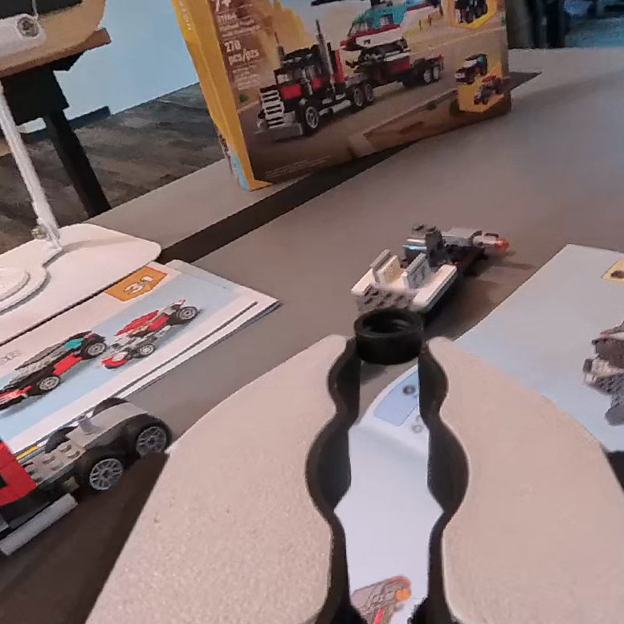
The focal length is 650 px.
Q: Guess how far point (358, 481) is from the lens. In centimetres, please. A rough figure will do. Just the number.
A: 26
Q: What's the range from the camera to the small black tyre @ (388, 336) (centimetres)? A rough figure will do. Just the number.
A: 13
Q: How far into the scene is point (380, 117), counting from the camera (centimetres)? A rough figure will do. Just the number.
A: 60
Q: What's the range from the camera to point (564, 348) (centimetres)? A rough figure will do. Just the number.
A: 30
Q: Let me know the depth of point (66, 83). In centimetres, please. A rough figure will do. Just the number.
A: 462
